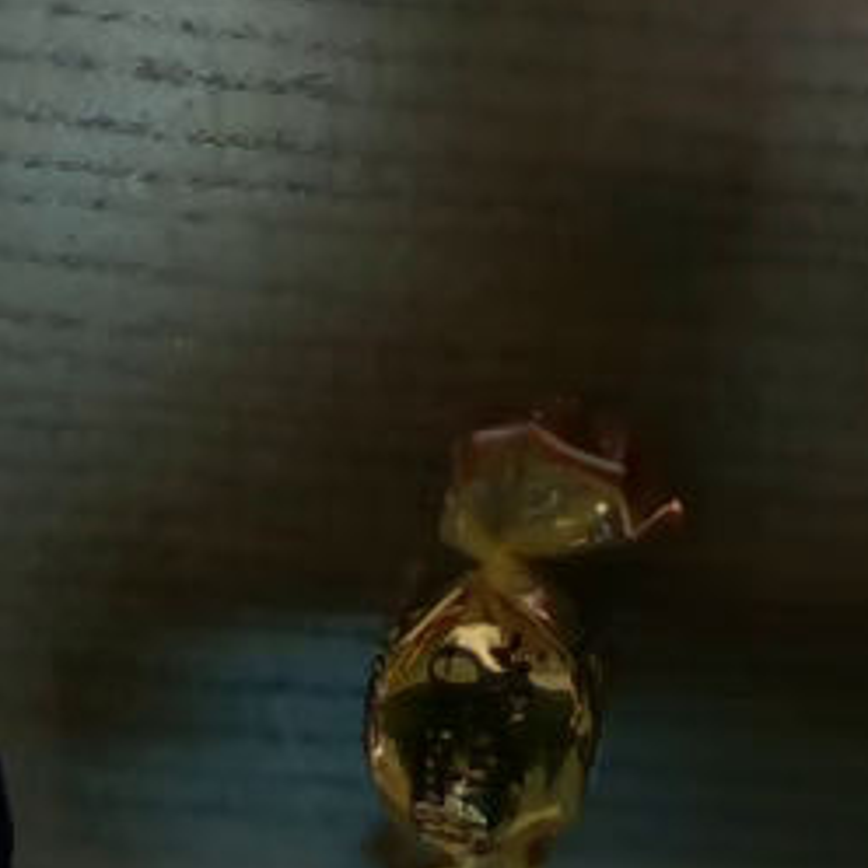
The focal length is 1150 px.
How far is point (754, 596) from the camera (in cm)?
10.8
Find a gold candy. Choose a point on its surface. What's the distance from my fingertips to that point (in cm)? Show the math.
Where the fingertips would meet: at (525, 752), depth ≈ 9.9 cm
Gold candy: at (484, 687), depth ≈ 9.6 cm
Forward = object depth − fingertip depth = 9.6 − 9.9 = -0.3 cm
Right of the fingertips ≈ -0.3 cm
Down from the fingertips ≈ -0.6 cm
Straight-line distance = √(forward² + right² + down²) = √((-0.3)² + (-0.3)² + (-0.6)²) = 0.7 cm
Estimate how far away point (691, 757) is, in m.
0.112
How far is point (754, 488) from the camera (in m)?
0.106
